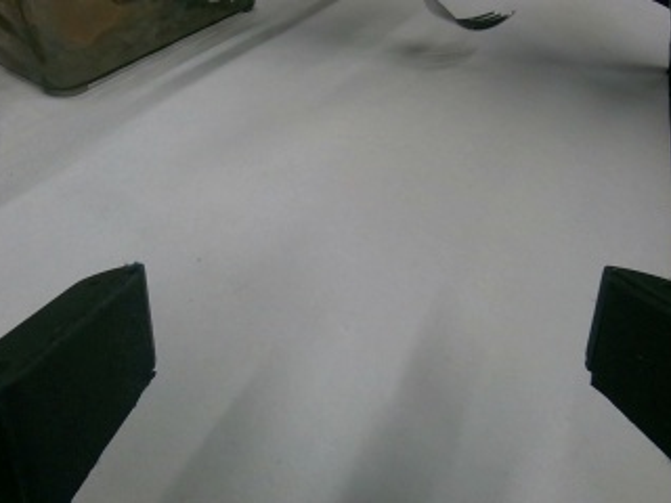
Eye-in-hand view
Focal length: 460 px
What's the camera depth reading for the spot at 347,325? Roughly 151 mm
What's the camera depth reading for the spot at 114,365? Roughly 76 mm
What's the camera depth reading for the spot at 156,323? Roughly 139 mm
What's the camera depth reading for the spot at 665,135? Roughly 281 mm
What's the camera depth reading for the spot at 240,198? Roughly 179 mm
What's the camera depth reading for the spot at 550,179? Roughly 228 mm
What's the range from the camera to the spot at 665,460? Roughly 142 mm
